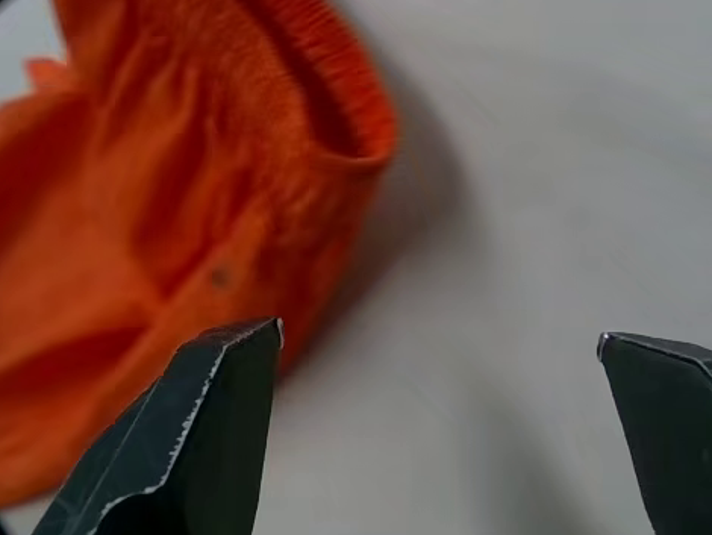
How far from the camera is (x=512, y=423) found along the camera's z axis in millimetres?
152

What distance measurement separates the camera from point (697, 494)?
0.068 meters

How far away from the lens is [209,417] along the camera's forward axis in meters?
0.065

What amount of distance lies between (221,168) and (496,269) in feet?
0.369

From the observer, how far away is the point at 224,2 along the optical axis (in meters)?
0.215

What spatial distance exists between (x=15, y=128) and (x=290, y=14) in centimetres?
18.1

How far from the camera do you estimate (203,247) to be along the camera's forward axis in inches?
8.82

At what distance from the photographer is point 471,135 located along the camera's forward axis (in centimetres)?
20.9

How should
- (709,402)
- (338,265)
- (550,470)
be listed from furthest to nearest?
(338,265), (550,470), (709,402)

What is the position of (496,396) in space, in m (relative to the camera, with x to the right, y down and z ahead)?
(0.038, 0.035, 0.158)

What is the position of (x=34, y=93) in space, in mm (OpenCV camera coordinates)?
(-164, -89, 322)

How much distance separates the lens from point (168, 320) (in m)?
0.190

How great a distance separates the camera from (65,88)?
318 mm

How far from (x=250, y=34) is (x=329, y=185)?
7.1 centimetres

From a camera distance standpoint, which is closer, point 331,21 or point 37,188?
point 331,21

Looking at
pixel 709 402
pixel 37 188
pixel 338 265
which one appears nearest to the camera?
pixel 709 402

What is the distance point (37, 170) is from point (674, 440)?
32.2 centimetres

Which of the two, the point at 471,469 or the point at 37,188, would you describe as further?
the point at 37,188

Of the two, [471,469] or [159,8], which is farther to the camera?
[159,8]

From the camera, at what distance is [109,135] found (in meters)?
0.290

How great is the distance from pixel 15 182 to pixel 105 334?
0.439ft

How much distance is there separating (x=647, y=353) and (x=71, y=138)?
1.003 feet

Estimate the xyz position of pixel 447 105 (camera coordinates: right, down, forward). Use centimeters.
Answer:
(3.4, -6.0, 22.3)
